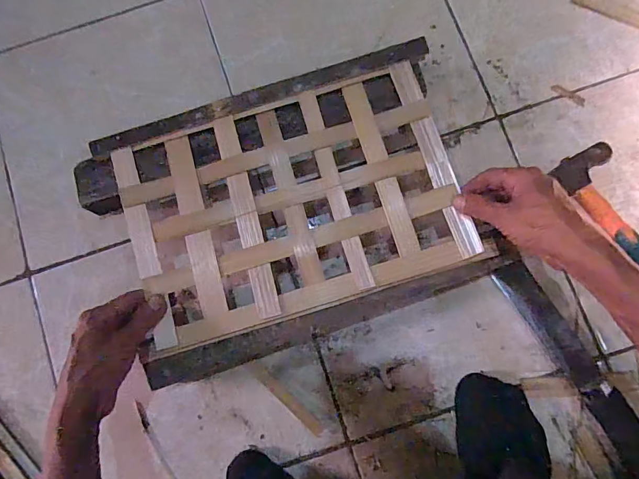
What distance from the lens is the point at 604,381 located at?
452 mm

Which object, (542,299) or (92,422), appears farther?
(542,299)

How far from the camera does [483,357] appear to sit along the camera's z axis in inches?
18.91

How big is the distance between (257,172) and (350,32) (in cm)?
23.7

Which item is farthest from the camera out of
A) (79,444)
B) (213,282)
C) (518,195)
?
(213,282)

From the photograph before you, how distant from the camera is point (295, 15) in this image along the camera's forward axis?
1.771ft

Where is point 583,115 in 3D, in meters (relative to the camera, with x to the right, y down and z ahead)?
(0.322, -0.152, 0.519)

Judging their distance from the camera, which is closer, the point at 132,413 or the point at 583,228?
the point at 583,228

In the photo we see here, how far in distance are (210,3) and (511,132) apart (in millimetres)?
417

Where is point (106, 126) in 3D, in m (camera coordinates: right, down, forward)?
(-0.271, -0.144, 0.519)

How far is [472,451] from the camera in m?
0.46

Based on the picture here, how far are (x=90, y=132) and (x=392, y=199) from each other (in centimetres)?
38.7

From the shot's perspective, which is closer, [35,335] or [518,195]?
[518,195]

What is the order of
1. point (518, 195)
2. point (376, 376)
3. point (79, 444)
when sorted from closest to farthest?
1. point (79, 444)
2. point (518, 195)
3. point (376, 376)

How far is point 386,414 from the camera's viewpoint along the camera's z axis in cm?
47.3

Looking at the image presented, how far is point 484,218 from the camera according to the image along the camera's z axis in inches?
16.30

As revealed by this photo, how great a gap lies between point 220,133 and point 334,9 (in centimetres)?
23.6

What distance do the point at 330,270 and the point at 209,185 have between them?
0.550 feet

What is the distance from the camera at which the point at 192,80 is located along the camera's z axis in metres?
0.53

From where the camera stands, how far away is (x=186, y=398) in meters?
0.47

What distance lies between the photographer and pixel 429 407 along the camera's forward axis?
472 mm

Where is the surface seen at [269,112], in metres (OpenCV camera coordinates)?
(-0.056, -0.141, 0.462)

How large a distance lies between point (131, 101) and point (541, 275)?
0.54 m
